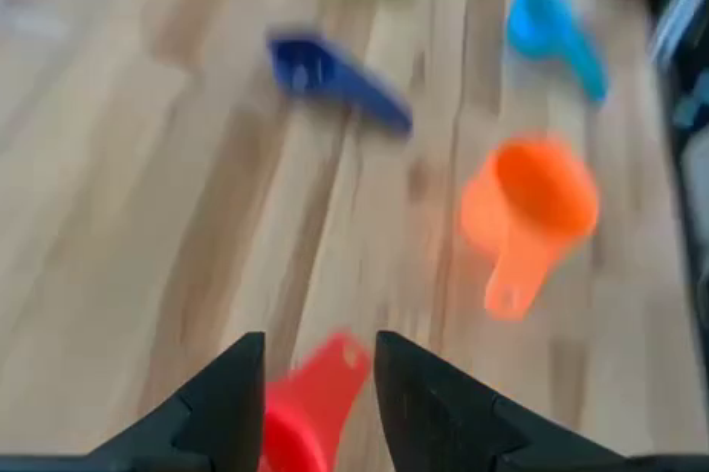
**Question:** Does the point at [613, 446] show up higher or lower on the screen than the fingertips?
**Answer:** lower

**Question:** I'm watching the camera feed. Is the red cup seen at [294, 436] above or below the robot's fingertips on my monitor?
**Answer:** below

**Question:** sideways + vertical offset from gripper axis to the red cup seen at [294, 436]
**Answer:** left 0.4 cm, down 10.3 cm

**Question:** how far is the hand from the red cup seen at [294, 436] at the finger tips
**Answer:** around 14.6 cm

